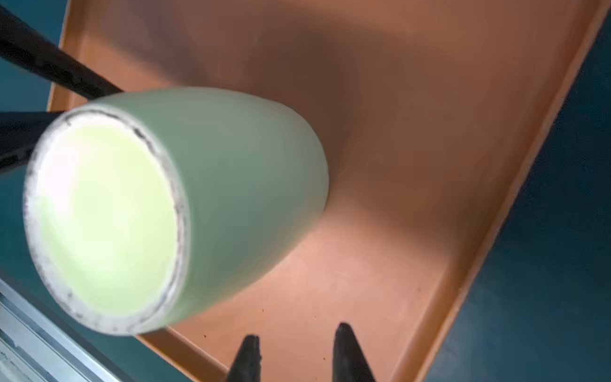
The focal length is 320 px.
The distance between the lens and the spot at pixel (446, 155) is 15.7 cm.
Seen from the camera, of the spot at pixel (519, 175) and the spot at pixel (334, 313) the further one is the spot at pixel (334, 313).
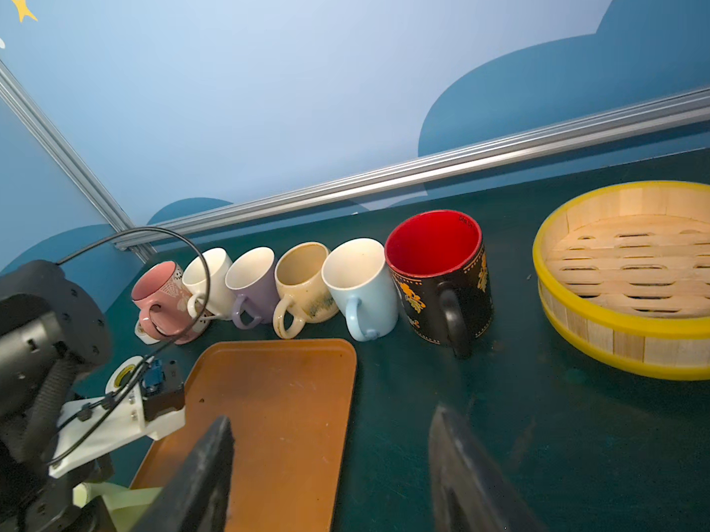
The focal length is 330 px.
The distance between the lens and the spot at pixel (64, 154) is 66.3 cm.
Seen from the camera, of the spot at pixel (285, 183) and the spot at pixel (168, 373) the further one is the spot at pixel (285, 183).
